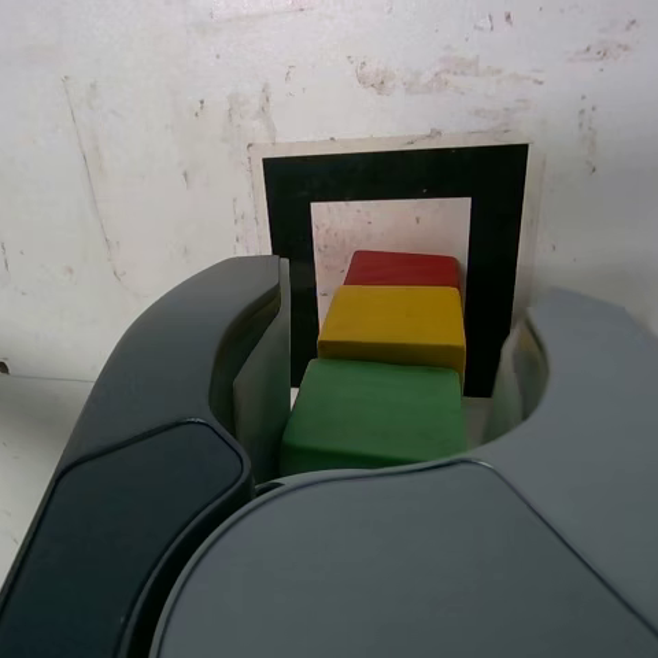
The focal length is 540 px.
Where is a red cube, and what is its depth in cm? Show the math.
Position in the image: (373, 267)
Endpoints: (350, 267), (459, 272)
Span in the image = sqrt((459 - 350)**2 + (272 - 267)**2) = 109 px
Physical span ~ 3.9 cm
Distance from the camera = focal length * physical span / span in the image = 540 * 3.9 / 109 = 19.3 cm
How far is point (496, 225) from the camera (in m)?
0.20
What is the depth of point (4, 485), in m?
0.35
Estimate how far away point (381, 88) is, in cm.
18.8
